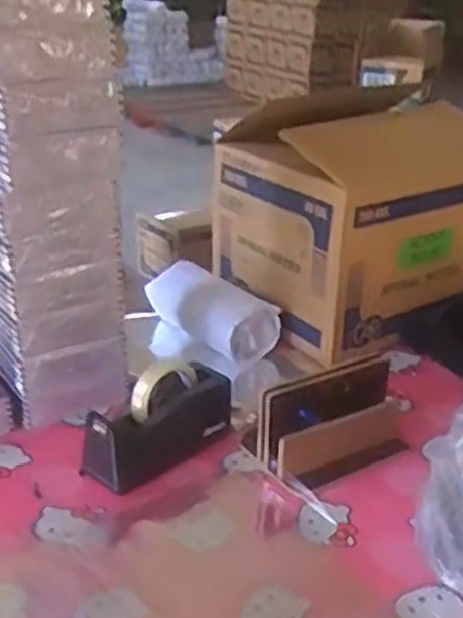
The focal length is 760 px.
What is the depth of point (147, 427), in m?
0.940
